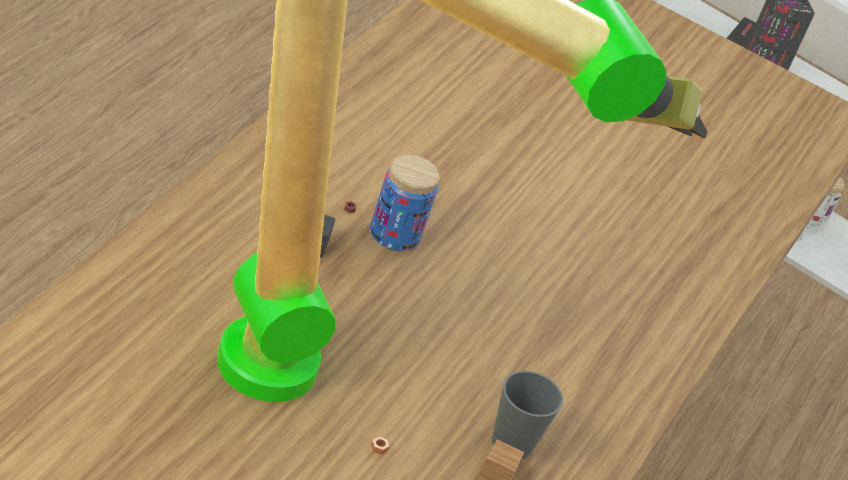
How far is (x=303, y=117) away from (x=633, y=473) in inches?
27.58

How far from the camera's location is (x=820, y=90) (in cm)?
329.4

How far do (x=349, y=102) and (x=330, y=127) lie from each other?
772 millimetres

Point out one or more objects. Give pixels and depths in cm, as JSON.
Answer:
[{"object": "jar", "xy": [404, 203], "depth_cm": 262.5}, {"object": "cup", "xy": [526, 410], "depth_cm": 245.9}]

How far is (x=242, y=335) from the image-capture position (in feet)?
7.98

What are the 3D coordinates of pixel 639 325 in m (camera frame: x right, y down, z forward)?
(0.307, 0.122, 2.701)

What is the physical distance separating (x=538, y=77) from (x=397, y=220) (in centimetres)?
56.4

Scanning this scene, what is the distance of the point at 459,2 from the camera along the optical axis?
6.695 feet

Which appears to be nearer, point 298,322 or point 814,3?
point 298,322

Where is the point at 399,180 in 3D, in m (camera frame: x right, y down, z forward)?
(-0.034, -0.082, 2.611)

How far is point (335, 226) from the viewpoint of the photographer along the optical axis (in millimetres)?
2694

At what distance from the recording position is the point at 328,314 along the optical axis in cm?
234.0

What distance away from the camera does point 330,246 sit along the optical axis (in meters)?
2.66

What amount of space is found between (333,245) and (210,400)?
1.211 feet

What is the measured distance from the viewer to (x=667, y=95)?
7.468 ft

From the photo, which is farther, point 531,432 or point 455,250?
point 455,250

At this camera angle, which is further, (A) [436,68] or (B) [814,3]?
(B) [814,3]

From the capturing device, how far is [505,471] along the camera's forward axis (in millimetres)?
2376
